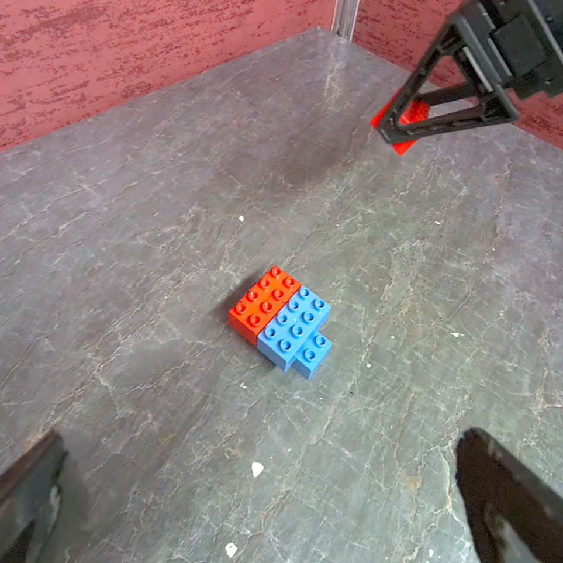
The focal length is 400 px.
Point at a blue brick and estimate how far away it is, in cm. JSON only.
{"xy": [316, 348], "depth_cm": 33.7}
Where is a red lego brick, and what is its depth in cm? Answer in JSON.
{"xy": [254, 311], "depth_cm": 33.6}
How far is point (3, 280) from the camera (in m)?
0.384
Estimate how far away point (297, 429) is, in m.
0.315
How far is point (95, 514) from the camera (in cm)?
27.1
